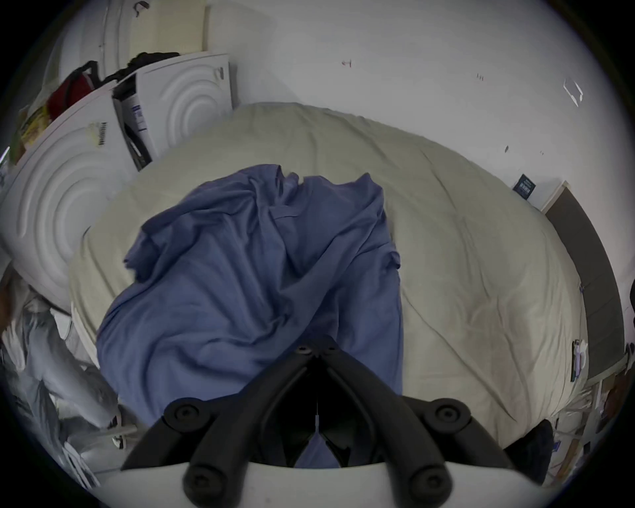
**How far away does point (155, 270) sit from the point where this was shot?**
0.190 m

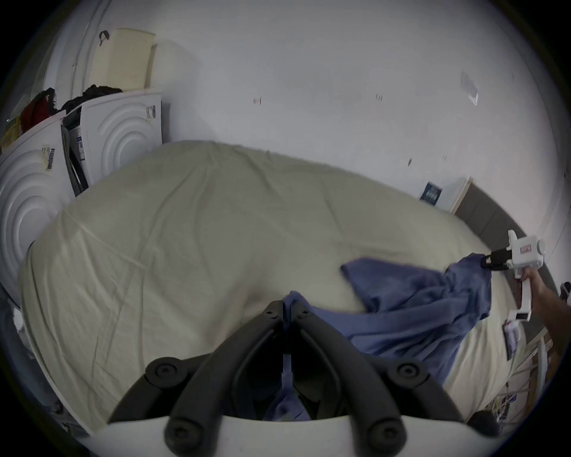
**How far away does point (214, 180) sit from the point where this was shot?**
0.454 m

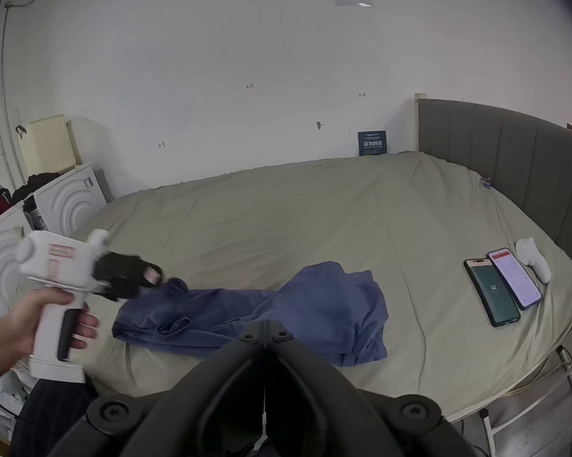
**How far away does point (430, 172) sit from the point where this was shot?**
0.730 m

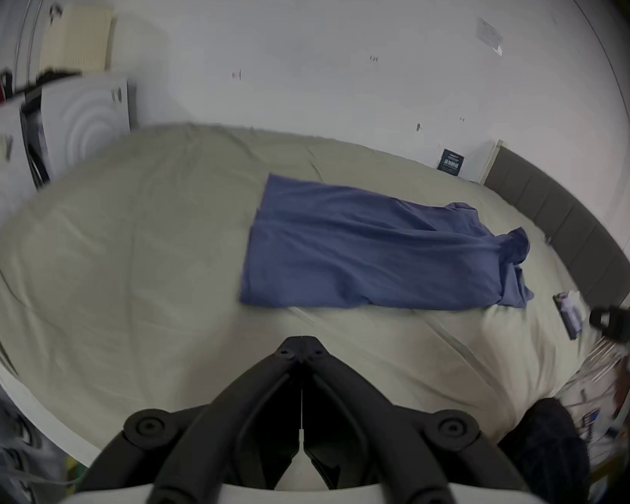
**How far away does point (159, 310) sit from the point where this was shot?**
0.178 m

